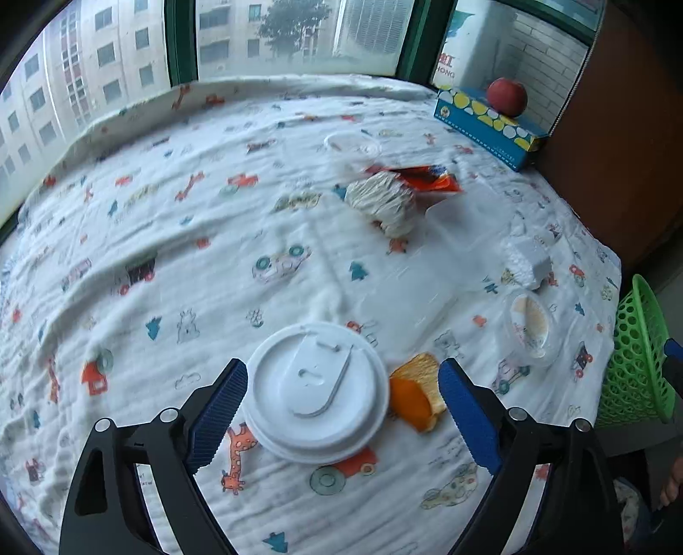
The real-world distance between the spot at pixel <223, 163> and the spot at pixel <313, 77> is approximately 35 centimeters.
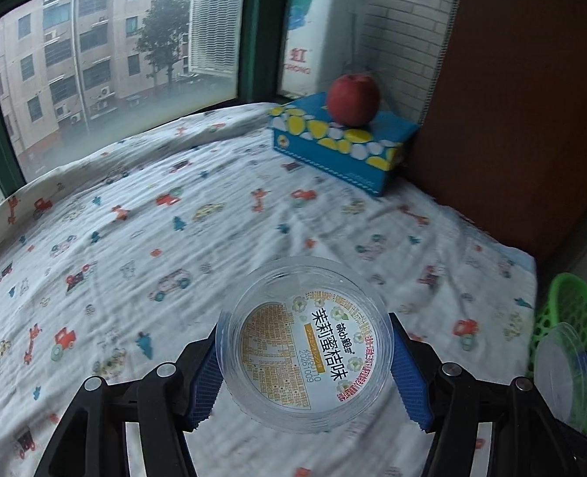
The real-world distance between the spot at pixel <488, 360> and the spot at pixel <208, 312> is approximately 31 centimeters.
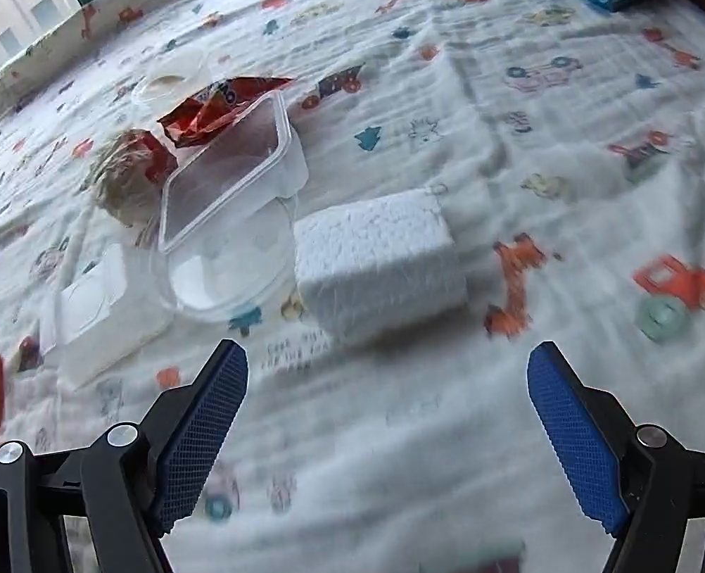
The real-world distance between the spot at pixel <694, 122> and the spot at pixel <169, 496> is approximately 28 centimeters.
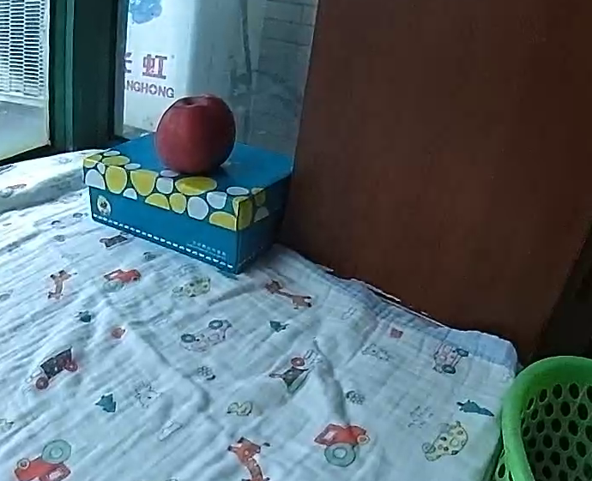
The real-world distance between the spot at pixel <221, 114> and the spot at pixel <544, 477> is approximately 50 centimeters.
